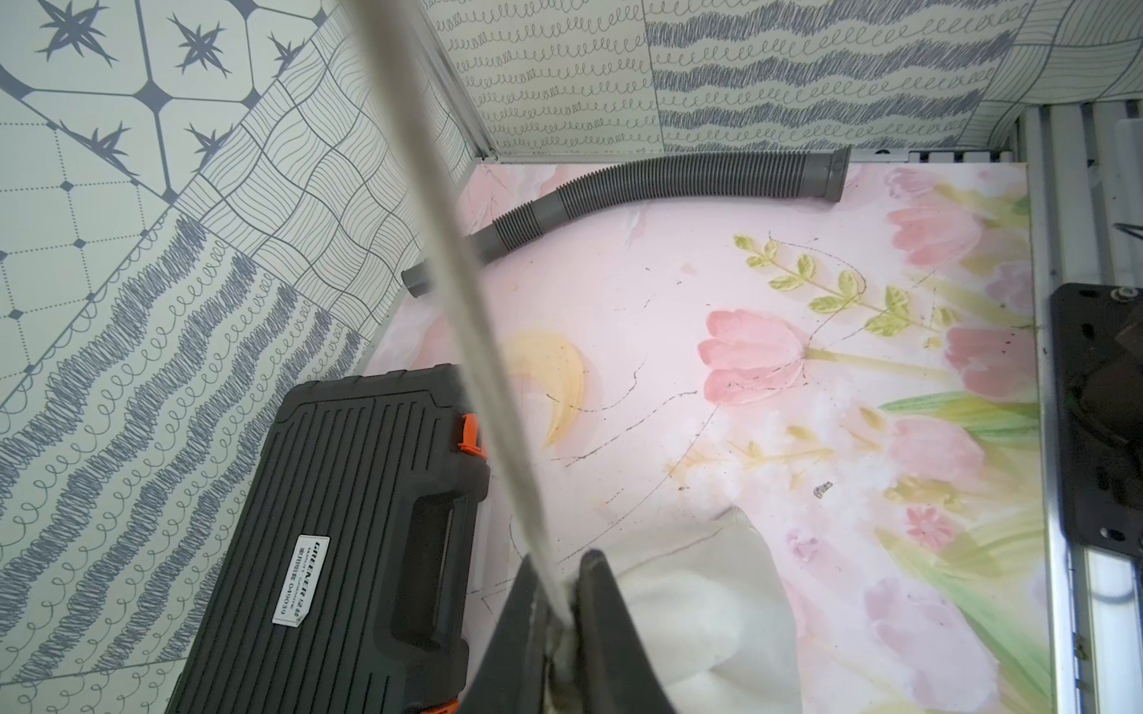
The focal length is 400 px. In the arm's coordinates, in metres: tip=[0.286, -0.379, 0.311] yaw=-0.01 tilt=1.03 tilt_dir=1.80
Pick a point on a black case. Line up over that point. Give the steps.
Black case: pixel (367, 477)
Spot straight below the gripper: (694, 583)
Gap right in the image ≈ -0.296 m
Gap up in the image ≈ 0.087 m
Image right, in the arm's axes = (cos(yaw), sin(yaw)) = (cos(-0.01), sin(-0.01)) = (1.000, -0.010)
Image up, in the arm's axes = (-sin(yaw), cos(yaw)) = (0.010, 1.000)
Move = gap right · image right + gap up · image up = -0.296 · (1.000, -0.010) + 0.087 · (0.010, 1.000) = (-0.295, 0.090) m
Goal = tip + move = (0.286, -0.379) + (-0.295, 0.090) = (-0.009, -0.289) m
Length of the move = √((-0.295)² + 0.090²) = 0.308 m
Lined up before moving (within 0.02 m)? 0.308 ≥ 0.02, so no
